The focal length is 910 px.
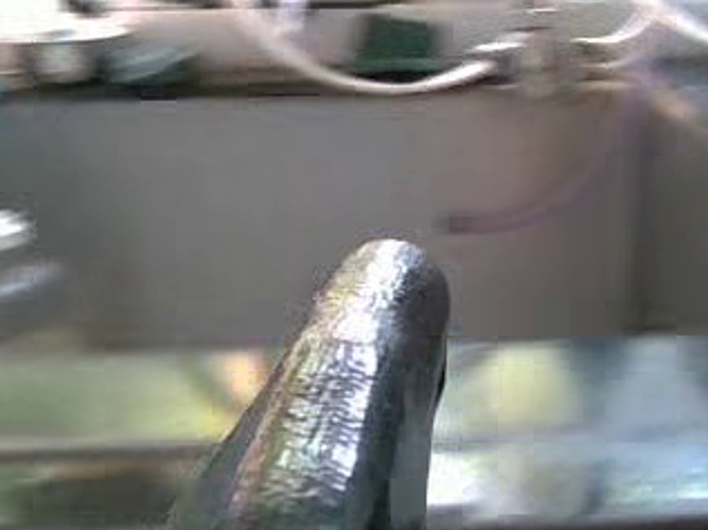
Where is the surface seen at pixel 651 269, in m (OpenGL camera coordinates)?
(0.178, -0.002, -0.523)

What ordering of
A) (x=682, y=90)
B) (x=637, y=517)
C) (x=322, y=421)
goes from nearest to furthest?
(x=322, y=421)
(x=637, y=517)
(x=682, y=90)

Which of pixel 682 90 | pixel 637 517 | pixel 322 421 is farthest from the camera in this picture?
pixel 682 90

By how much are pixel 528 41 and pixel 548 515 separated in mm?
338

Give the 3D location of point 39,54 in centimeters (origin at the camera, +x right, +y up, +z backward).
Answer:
(-19.4, 13.1, -58.4)

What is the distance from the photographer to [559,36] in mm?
456

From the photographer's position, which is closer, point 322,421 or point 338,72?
point 322,421

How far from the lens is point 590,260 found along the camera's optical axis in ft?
1.938

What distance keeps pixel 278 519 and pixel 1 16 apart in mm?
594

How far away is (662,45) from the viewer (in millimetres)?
546

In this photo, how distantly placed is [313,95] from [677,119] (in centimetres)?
22.5

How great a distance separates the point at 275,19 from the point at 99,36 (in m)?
0.114

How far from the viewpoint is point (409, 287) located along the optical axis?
87 millimetres

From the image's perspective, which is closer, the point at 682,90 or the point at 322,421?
the point at 322,421

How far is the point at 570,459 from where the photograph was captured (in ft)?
0.557

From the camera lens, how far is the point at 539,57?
0.455 m

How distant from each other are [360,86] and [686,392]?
40.3cm

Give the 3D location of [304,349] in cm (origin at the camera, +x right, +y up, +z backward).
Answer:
(-0.4, -0.7, -7.4)

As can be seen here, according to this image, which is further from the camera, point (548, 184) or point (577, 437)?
point (548, 184)

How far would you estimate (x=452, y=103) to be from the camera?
22.19 inches

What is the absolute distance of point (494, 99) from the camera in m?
0.560

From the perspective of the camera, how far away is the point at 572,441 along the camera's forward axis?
0.562 feet
